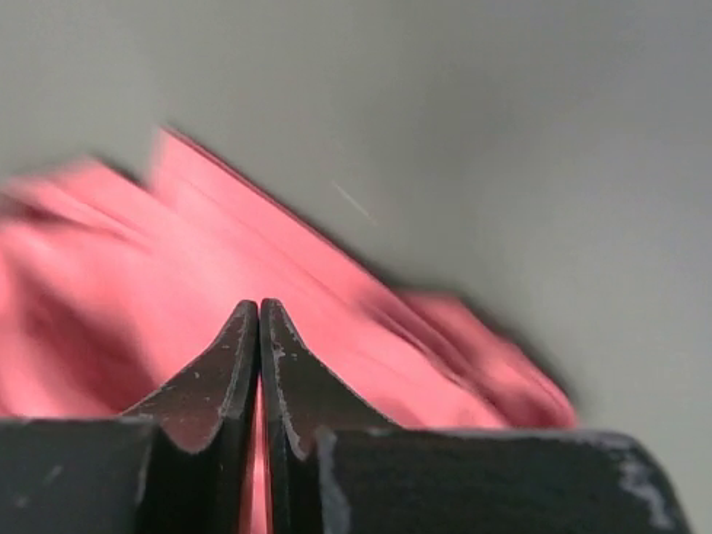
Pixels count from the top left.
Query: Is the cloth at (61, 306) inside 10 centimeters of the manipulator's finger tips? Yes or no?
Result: No
